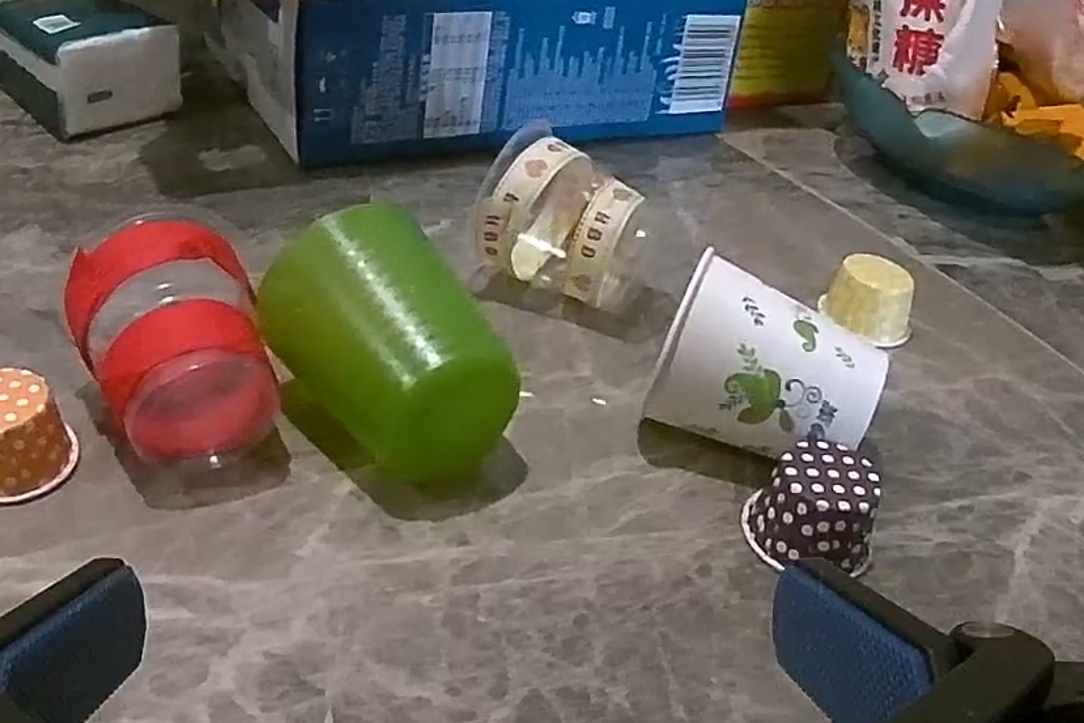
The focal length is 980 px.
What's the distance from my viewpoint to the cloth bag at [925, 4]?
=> Close to 54.0 cm.
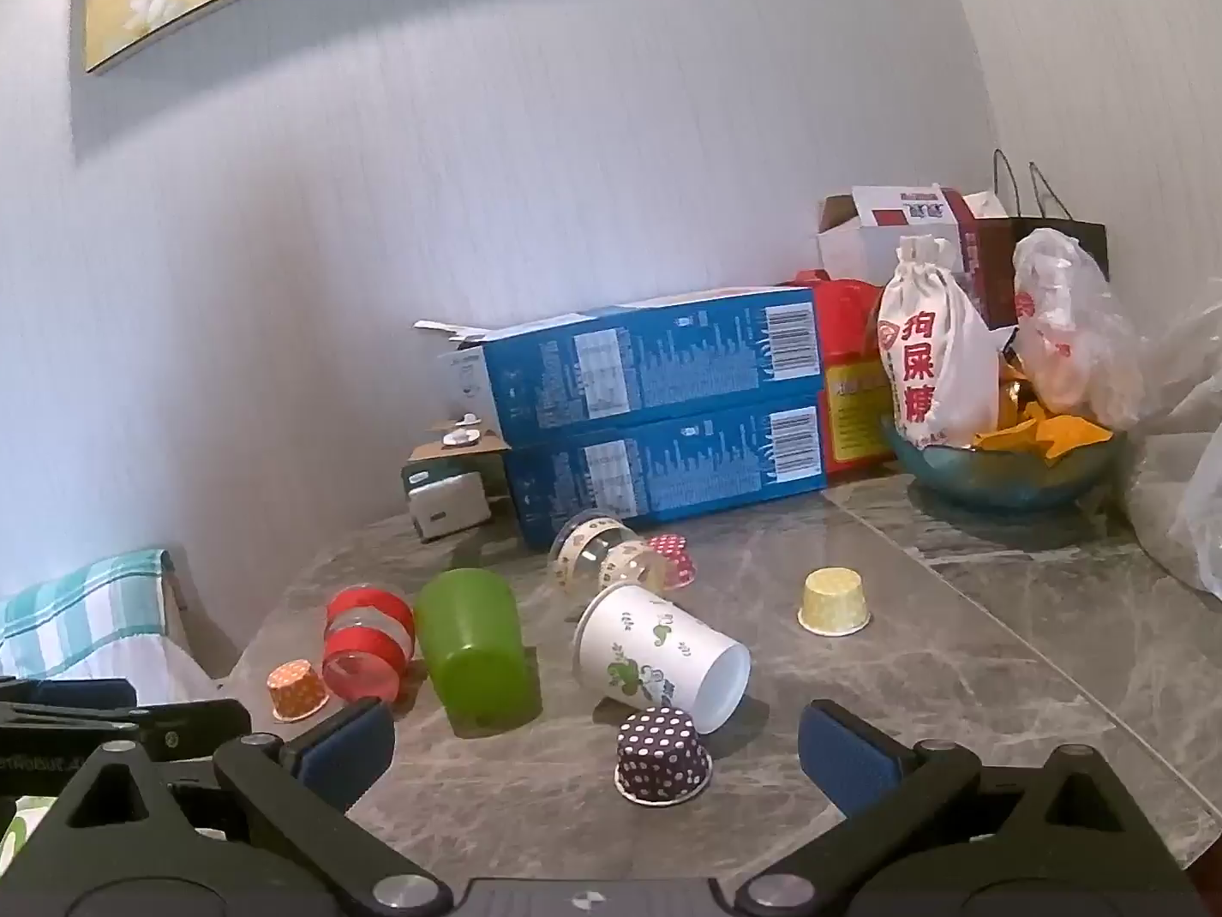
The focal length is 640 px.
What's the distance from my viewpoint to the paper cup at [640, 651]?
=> Close to 33.1 cm.
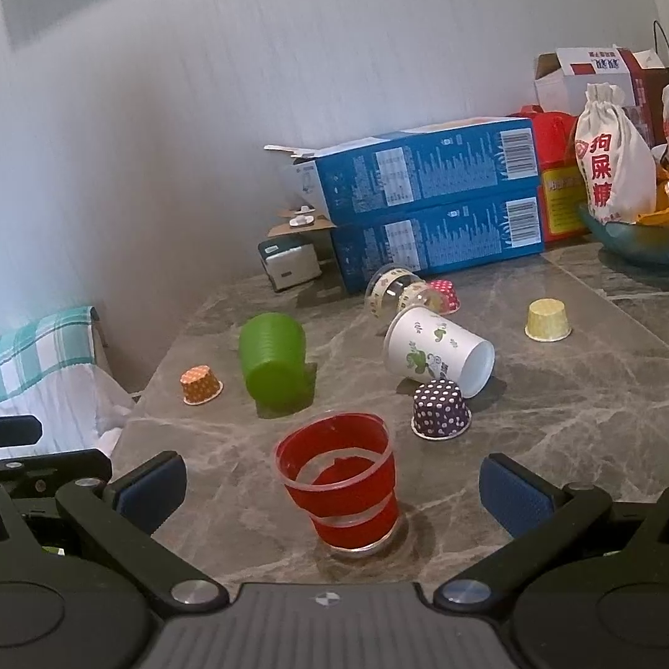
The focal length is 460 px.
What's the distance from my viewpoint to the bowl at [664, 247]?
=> Close to 43.4 cm.
